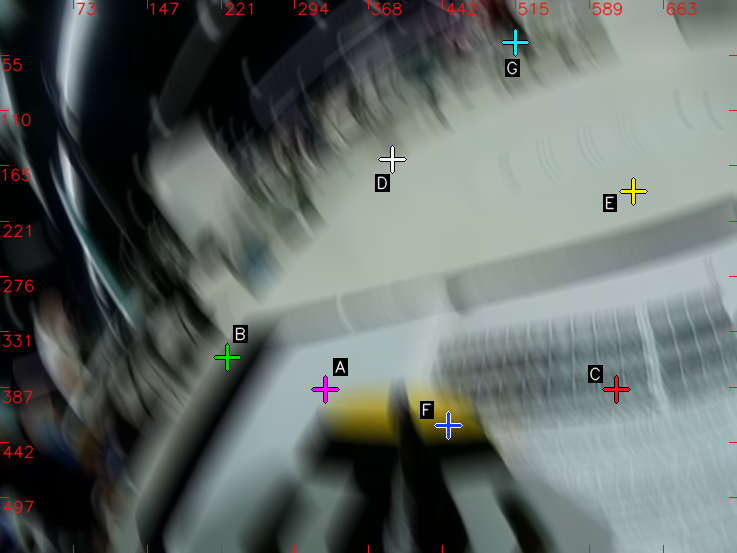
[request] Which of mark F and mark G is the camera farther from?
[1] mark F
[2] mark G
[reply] [2] mark G
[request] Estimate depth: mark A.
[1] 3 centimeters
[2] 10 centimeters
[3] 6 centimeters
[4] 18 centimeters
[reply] [4] 18 centimeters
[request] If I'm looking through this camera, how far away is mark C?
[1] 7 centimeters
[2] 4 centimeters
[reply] [1] 7 centimeters
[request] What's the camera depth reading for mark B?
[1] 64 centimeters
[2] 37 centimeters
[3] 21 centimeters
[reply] [2] 37 centimeters
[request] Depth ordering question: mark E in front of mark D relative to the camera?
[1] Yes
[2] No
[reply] [1] Yes
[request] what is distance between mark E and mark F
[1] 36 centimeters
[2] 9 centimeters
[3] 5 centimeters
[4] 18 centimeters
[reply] [4] 18 centimeters
